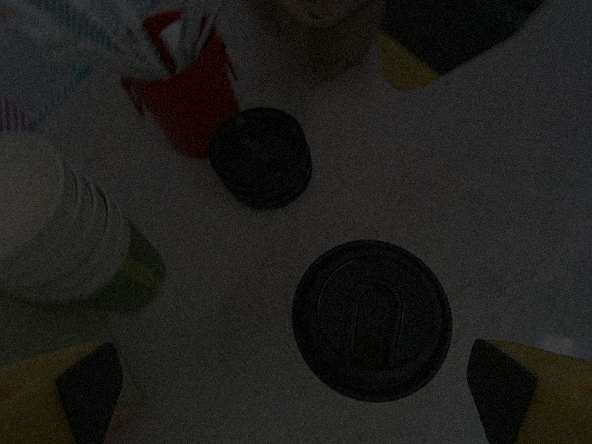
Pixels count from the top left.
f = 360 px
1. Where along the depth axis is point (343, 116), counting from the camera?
41.1cm
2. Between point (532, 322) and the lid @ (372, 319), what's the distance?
18.4cm
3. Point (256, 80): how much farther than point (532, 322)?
15.7cm
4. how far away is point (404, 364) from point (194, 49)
30.1cm
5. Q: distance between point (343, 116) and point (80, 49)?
26.4cm
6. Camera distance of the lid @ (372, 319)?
19.8cm
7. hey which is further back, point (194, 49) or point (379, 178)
Point (379, 178)
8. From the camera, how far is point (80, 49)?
23.9cm
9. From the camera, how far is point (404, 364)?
18.3cm
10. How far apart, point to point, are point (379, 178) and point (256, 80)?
20.4cm
